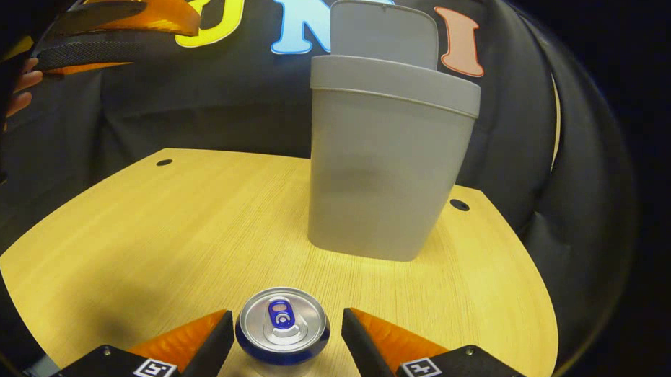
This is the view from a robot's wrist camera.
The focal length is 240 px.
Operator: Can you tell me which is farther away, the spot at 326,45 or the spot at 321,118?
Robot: That would be the spot at 326,45.
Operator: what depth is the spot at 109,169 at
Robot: Maybe 645 millimeters.
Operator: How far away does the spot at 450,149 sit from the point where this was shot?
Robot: Around 235 millimeters.
